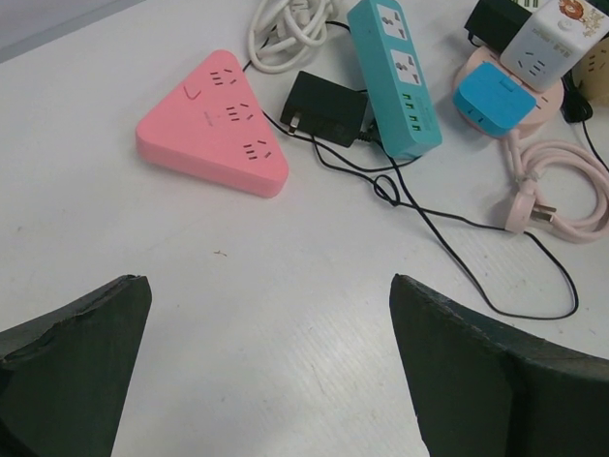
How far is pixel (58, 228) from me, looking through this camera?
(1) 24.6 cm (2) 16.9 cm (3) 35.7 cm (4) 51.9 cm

3

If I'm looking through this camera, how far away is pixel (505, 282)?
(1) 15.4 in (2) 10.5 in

1

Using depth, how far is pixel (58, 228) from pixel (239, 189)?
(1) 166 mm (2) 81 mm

1

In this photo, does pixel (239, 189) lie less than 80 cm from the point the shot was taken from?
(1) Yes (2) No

1

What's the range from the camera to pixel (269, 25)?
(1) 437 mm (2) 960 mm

1

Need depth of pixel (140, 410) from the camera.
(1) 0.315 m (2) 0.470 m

1

